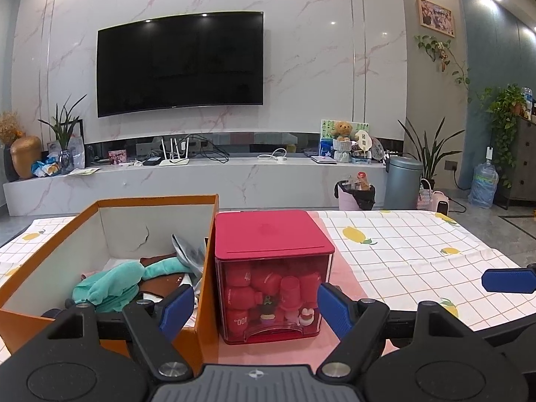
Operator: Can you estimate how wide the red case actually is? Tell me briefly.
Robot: 113 millimetres or so.
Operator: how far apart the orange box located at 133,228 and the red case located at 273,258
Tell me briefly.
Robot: About 279 millimetres apart.
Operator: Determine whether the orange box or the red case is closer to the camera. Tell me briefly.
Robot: The red case, I think.
